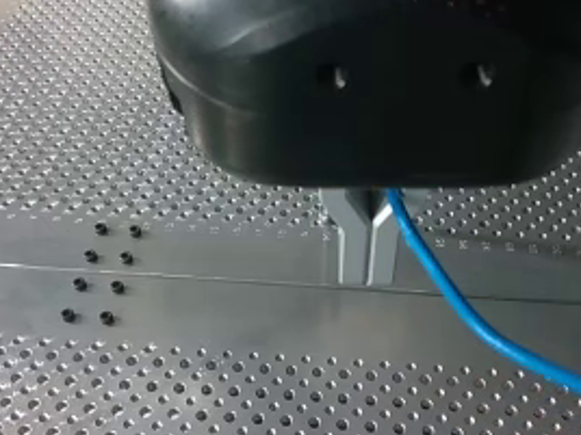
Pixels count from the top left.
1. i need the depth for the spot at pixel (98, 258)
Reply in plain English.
Around 0.563 m.
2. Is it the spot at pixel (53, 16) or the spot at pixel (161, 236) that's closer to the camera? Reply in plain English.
The spot at pixel (161, 236), I think.
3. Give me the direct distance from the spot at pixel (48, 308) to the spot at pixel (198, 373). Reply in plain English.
Estimated: 0.137 m.
